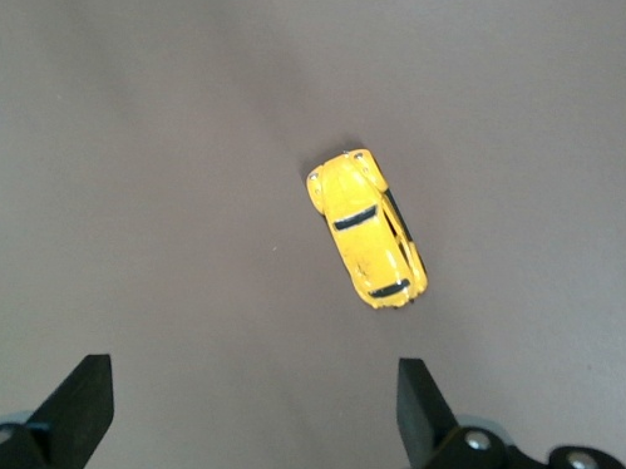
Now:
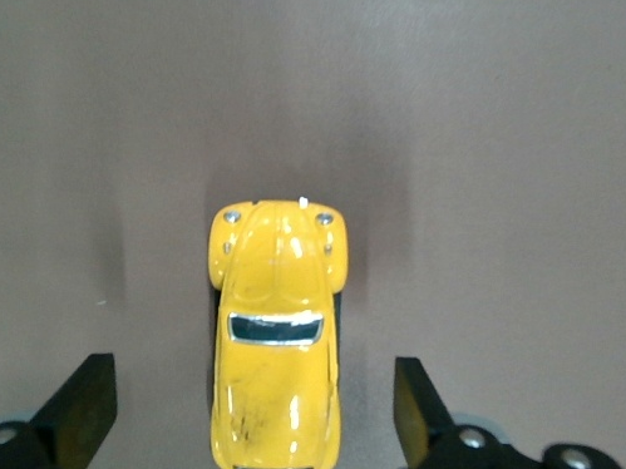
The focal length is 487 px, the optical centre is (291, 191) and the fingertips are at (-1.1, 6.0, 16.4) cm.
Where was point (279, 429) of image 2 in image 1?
[378, 264]
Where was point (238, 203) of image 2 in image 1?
[315, 168]
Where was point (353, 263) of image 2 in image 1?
[385, 172]
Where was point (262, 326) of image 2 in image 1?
[349, 220]
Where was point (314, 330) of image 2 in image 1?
[374, 211]
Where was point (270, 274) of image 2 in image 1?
[342, 194]
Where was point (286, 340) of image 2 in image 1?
[362, 221]
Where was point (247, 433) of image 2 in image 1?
[364, 271]
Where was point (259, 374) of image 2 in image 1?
[356, 242]
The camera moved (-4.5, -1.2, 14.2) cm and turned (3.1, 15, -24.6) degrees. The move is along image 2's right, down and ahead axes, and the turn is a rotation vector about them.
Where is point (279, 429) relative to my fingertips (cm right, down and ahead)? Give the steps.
Same point in image 1: (378, 264)
Lens distortion: small
Without the rotation = (378, 264) rotated by (-3.1, -15, 24.6) degrees = (209, 293)
Shift in y = 293 − 429 = -136 px
Pixels from centre = 293 − 191 = 102 px
Depth = (focal length × move down − pixels from centre × move ahead) ÷ shift = (487 × (-1.2) − 102 × 14.2) ÷ (-136) = (-584.4 − 1448.4) ÷ (-136) = -2032.8 ÷ (-136) = 14.9 cm
Right of the camera = (x − centre x) × depth ÷ focal length = (279 − 291) × 14.9 ÷ 487 = -0.4 cm
Down from the camera = (y − centre y) × depth ÷ focal length = (429 − 191) × 14.9 ÷ 487 = 7.3 cm
Offset = (right, down, depth) − fingertips = (-0.4, 7.3, 14.9) − (-1.1, 6.0, 16.4) = (0.7, 1.3, -1.5) cm
Between the fingers? maybe
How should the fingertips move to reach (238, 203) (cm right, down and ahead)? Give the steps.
Same point in image 1: (315, 168)
Lens distortion: small
Without the rotation = (315, 168) rotated by (-3.1, -15, 24.6) degrees = (192, 178)
Shift in x = 192 − 238 = -46 px
Pixels from centre = 192 − 291 = -99 px
Depth = (focal length × move right − pixels from centre × move ahead) ÷ shift = (487 × (-4.5) − (-99) × 14.2) ÷ (-46) = (-2191.5 − (-1405.8)) ÷ (-46) = -785.7 ÷ (-46) = 17.1 cm
Right of the camera = (x − centre x) × depth ÷ focal length = (238 − 291) × 17.1 ÷ 487 = -1.9 cm
Down from the camera = (y − centre y) × depth ÷ focal length = (203 − 191) × 17.1 ÷ 487 = 0.4 cm
Offset = (right, down, depth) − fingertips = (-1.9, 0.4, 17.1) − (-1.1, 6.0, 16.4) = (-0.8, -5.6, 0.7) cm
Between the fingers? no
